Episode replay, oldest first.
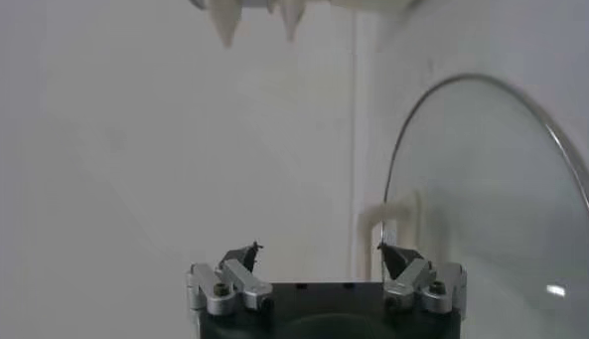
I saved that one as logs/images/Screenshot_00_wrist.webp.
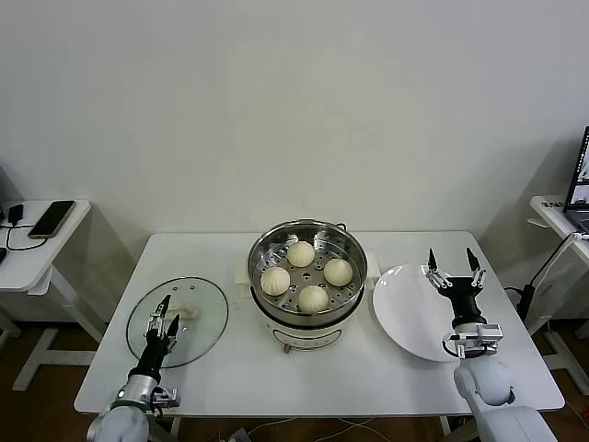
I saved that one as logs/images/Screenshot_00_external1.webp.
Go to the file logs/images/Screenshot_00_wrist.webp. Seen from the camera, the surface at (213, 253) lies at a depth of 57.7 centimeters.
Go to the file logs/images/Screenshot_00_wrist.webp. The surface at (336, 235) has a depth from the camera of 60.8 centimeters.
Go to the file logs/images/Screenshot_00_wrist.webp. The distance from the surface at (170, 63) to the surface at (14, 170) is 29.8 centimeters.
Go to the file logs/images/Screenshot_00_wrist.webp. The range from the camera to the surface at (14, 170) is 52.5 centimeters.
